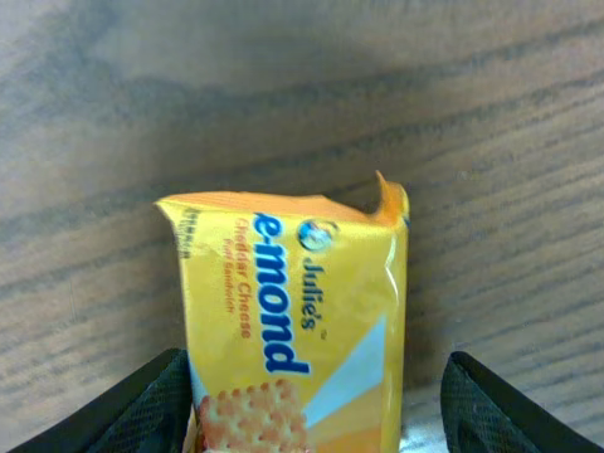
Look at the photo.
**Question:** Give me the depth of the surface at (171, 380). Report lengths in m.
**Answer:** 0.085 m

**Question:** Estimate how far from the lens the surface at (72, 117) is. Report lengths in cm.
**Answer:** 12.1 cm

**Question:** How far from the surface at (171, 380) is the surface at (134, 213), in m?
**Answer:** 0.053 m

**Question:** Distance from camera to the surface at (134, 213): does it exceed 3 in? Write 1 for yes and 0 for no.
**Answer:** 1

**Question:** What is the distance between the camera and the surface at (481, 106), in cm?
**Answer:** 10.8 cm

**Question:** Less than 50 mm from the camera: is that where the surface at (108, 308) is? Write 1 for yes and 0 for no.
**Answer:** 0

